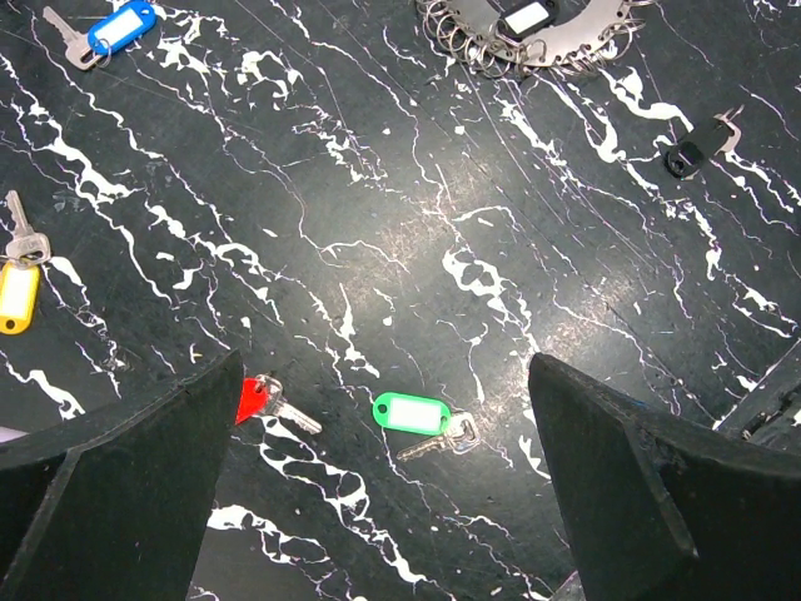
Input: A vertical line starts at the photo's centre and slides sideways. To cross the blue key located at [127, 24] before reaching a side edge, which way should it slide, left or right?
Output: Left.
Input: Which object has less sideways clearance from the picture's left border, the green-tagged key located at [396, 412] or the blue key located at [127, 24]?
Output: The blue key.
